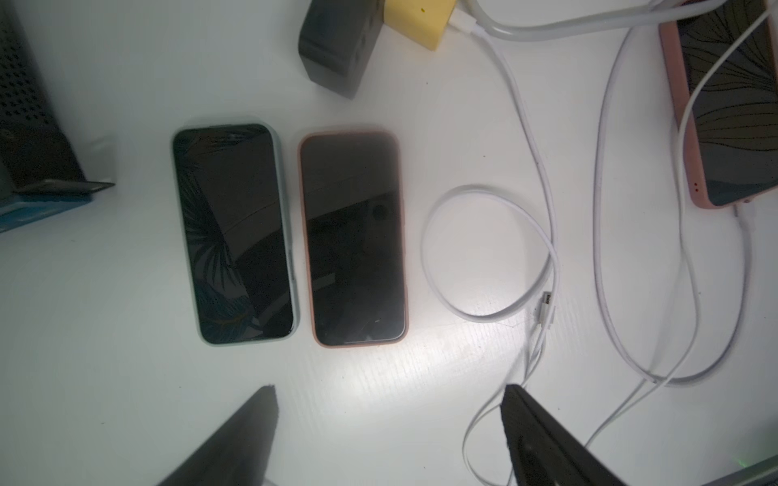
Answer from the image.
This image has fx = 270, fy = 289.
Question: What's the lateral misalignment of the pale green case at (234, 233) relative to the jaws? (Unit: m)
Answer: 0.110 m left

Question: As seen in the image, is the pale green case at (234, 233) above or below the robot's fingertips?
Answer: above

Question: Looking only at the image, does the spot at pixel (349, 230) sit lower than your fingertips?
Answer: no

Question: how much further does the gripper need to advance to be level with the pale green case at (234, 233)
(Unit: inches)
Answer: 4.5 in

